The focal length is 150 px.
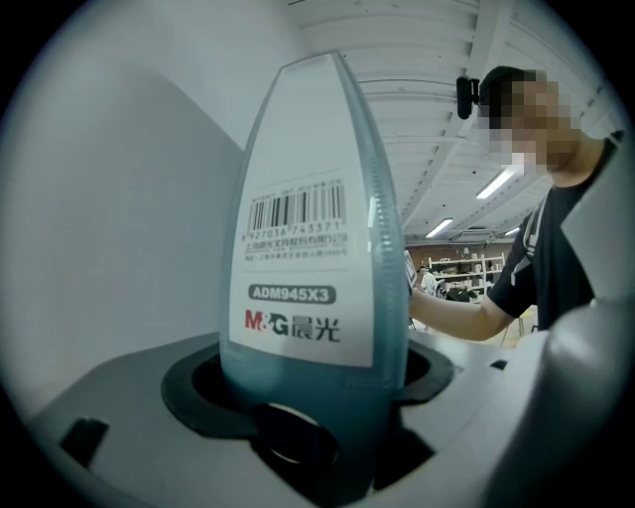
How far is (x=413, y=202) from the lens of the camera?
2.675 m

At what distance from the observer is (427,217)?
3481 millimetres

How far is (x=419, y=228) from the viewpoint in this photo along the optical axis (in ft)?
13.476

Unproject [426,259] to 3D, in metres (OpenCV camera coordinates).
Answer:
(3.711, 0.160, 4.500)

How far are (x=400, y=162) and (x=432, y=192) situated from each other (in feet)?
3.963

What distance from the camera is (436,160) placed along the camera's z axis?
1.536 m

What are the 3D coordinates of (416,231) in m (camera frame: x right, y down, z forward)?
(3.127, -0.739, 4.255)

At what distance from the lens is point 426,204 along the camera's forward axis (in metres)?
2.829

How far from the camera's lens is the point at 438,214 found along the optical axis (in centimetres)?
321.9

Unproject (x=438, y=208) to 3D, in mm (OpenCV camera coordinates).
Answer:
(2850, -1095, 2923)

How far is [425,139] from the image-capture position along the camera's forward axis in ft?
4.265

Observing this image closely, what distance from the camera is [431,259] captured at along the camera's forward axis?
4452mm

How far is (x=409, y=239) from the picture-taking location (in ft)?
15.056
